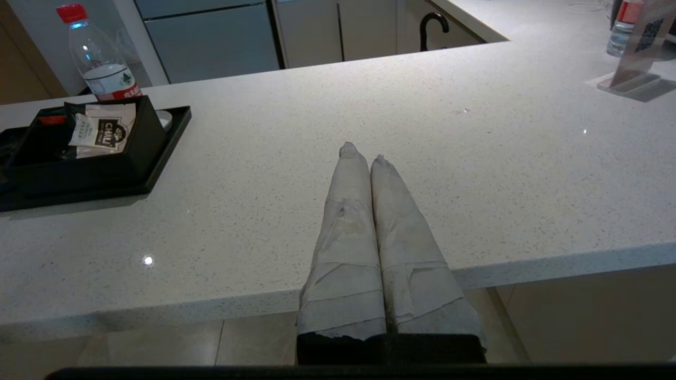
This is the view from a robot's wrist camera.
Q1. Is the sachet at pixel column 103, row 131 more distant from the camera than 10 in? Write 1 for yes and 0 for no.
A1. 1

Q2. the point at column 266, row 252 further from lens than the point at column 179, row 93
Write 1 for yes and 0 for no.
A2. 0

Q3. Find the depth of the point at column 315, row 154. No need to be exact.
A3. It's about 20 in away.

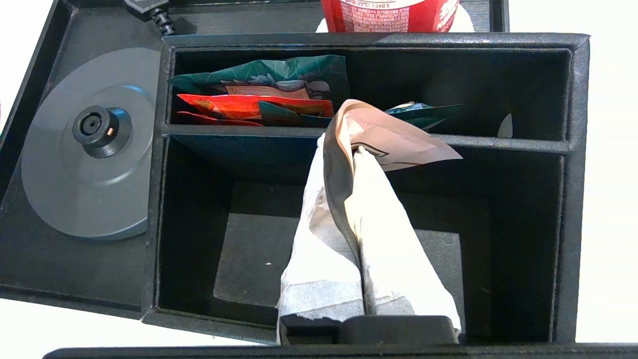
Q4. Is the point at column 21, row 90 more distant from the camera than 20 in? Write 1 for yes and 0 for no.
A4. 0

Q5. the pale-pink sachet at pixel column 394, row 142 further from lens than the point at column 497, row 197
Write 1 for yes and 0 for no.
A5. 0

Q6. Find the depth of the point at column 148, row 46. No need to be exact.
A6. It's about 10 in away.

